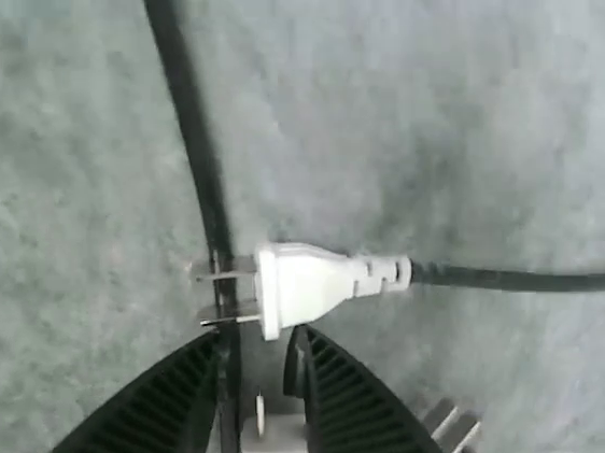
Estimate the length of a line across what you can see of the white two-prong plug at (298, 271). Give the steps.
Physical span ≈ 2.0 cm
Opposite edges: (289, 244), (314, 319)
Span in the image = √((314 − 289)² + (319 − 244)²) = 79 px
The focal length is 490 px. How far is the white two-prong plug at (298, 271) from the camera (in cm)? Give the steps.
Distance = focal length × physical span ÷ span in the image = 490 × 2.0 ÷ 79 = 12.4 cm
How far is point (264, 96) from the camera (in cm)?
11.0
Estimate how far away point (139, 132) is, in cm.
10.8
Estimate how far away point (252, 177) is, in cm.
11.7
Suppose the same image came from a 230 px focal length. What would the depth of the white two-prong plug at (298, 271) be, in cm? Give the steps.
Distance = focal length × physical span ÷ span in the image = 230 × 2.0 ÷ 79 = 5.8 cm
